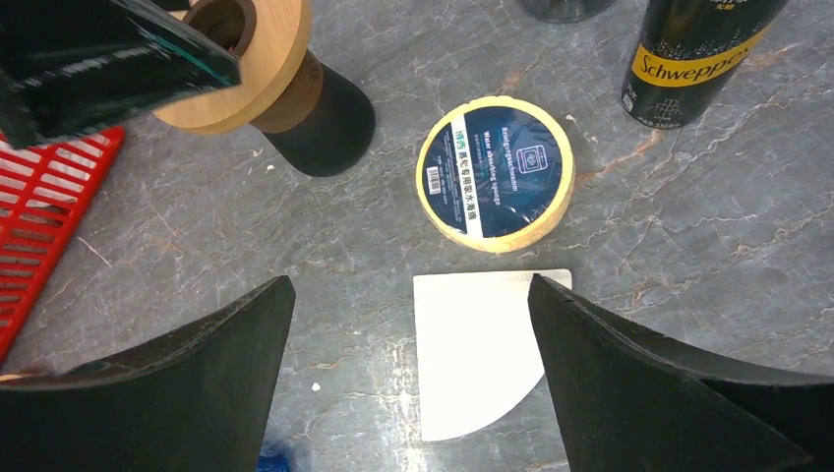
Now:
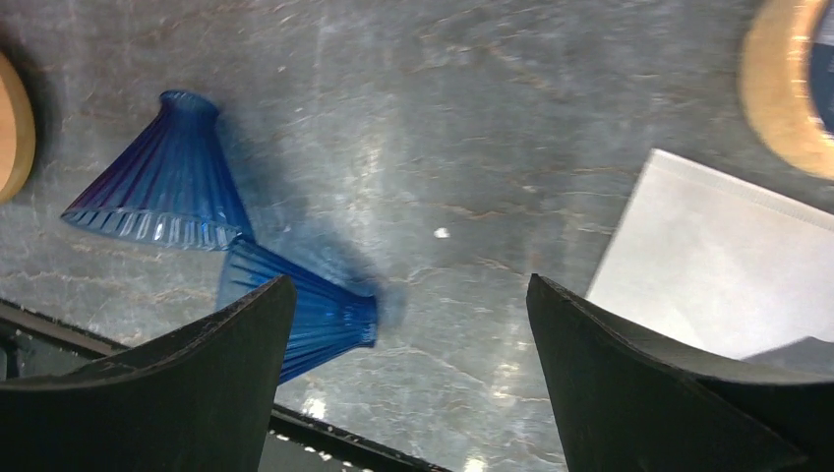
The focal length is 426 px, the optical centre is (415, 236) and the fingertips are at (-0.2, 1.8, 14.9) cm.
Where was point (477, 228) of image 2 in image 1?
[336, 373]
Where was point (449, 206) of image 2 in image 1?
[315, 365]
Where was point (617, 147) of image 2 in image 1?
[394, 285]
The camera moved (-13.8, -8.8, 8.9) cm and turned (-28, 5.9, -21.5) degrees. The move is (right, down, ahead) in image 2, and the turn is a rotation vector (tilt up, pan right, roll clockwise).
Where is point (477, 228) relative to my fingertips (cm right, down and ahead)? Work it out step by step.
Match in image 1: (336, 373)
Lens distortion: small
Without the rotation = (336, 373) rotated by (28, -5.9, 21.5) degrees = (285, 117)
Disparity in x = 285 - 477 = -192 px
Pixels from centre = 285 - 415 = -130 px
Depth = (focal length × move right - pixels from centre × move ahead) / disparity = (426 × (-13.8) - (-130) × 8.9) / (-192) = (-5878.8 - (-1157)) / (-192) = -4721.8 / (-192) = 24.6 cm
Right of the camera = (x - centre x) × depth / focal length = (477 - 415) × 24.6 / 426 = 3.6 cm
Down from the camera = (y - centre y) × depth / focal length = (228 - 236) × 24.6 / 426 = -0.5 cm
From the fingertips = (right, down, depth) - fingertips = (3.6, -0.5, 24.6) - (-0.2, 1.8, 14.9) = (3.8, -2.3, 9.7) cm
Is that point where the fingertips would close? no
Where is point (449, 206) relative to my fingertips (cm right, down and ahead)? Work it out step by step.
Match in image 1: (315, 365)
Lens distortion: small
Without the rotation = (315, 365) rotated by (28, -5.9, 21.5) degrees = (266, 102)
Disparity in x = 266 - 449 = -183 px
Pixels from centre = 266 - 415 = -149 px
Depth = (focal length × move right - pixels from centre × move ahead) / disparity = (426 × (-13.8) - (-149) × 8.9) / (-183) = (-5878.8 - (-1326.1)) / (-183) = -4552.7 / (-183) = 24.9 cm
Right of the camera = (x - centre x) × depth / focal length = (449 - 415) × 24.9 / 426 = 2.0 cm
Down from the camera = (y - centre y) × depth / focal length = (206 - 236) × 24.9 / 426 = -1.8 cm
From the fingertips = (right, down, depth) - fingertips = (2.0, -1.8, 24.9) - (-0.2, 1.8, 14.9) = (2.2, -3.6, 10.0) cm
Is that point where the fingertips would close? no
